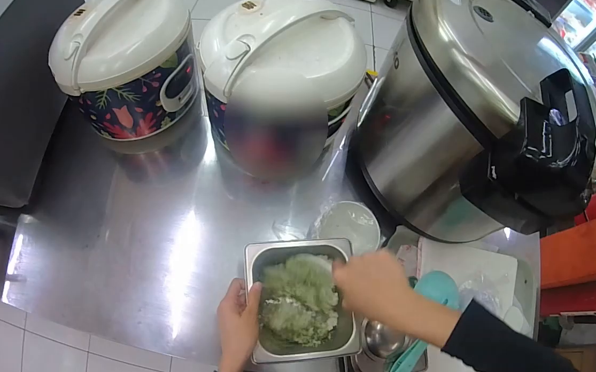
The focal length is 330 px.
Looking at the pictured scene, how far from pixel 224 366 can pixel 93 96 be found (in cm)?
44.5

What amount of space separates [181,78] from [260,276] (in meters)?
0.357

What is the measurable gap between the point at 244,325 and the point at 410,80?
0.408 m

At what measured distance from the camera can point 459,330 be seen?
0.293m

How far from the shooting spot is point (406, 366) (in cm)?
45.5

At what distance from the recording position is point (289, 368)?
1.553ft

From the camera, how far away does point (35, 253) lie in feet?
1.527

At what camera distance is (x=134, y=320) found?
0.460 meters

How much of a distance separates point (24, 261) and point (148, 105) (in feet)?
1.260

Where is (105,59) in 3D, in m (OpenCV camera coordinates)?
(-0.304, -0.221, 0.444)

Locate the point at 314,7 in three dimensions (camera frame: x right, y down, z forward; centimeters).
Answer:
(2.8, -26.5, 43.4)

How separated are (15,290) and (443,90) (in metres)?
0.768

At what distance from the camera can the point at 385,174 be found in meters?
0.562

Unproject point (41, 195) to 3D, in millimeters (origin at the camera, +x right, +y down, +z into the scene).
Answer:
(-505, -4, 509)

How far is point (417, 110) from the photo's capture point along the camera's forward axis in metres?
0.471

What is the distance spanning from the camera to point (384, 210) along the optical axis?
1.918 feet

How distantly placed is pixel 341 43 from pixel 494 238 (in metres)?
0.494

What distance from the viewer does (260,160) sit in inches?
23.28
